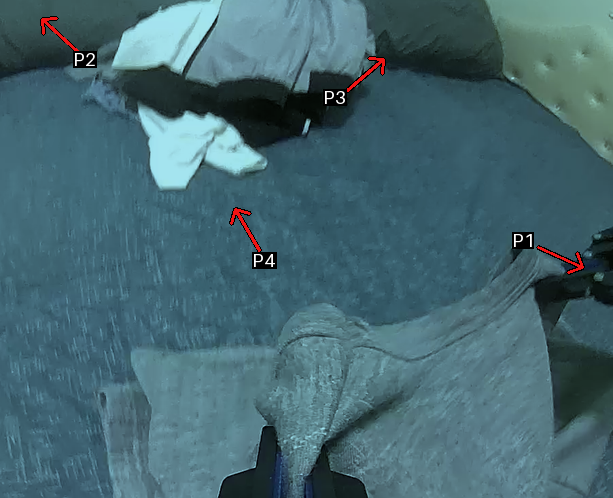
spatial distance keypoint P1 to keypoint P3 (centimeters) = 89.9
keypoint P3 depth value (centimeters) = 99.5
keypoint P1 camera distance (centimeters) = 24.7
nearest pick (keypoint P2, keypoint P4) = keypoint P4
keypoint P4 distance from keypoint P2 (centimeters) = 62.1
